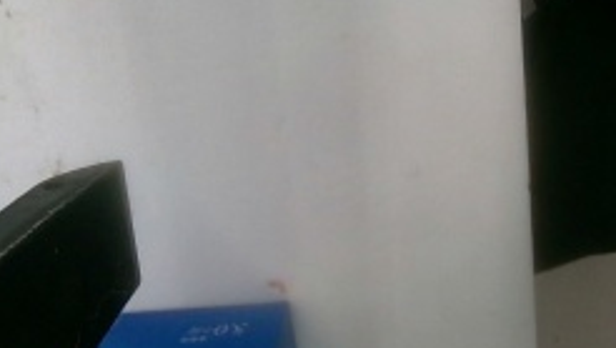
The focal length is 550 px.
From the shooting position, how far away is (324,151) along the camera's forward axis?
0.29 metres

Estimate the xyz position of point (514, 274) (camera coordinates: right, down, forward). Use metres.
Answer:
(0.117, 0.057, 0.300)

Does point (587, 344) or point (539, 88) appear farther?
point (587, 344)

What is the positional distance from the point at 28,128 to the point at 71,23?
0.210 ft

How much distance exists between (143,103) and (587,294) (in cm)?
91.6

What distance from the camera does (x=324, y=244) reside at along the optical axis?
0.31 metres

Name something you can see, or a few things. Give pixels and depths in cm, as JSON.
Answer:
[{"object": "white sheet", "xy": [316, 51], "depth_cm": 28.0}]

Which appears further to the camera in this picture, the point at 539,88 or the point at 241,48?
the point at 539,88

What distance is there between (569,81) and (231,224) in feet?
0.85

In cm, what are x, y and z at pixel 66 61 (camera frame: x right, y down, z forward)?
(-12.8, -6.0, 29.5)

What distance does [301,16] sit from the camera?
0.28 meters

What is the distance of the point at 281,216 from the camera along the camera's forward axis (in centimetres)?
30.6

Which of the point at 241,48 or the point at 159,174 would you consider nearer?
the point at 241,48

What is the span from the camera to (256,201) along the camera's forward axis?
0.30 metres

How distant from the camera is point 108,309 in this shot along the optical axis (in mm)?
88

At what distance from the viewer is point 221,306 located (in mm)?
322

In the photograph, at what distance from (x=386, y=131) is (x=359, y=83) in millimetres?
29

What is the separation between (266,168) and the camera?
0.30 metres
